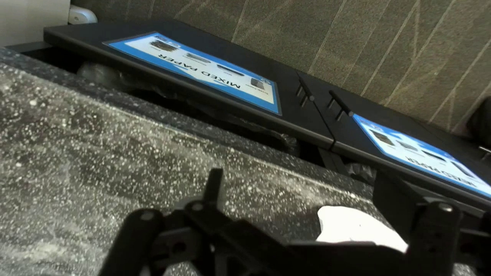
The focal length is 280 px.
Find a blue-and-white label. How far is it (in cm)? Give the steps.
Pixel: (152, 47)
Edge pixels: (130, 38), (277, 97)
Span in pixels = sqrt((277 - 130)**2 + (97 - 38)**2) = 158 px
True span ~ 28.7 cm
Distance = focal length * true span / span in pixels = 280 * 28.7 / 158 = 50.9 cm
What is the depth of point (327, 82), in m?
1.043
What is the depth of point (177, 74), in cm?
42.9
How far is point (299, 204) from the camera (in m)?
0.279
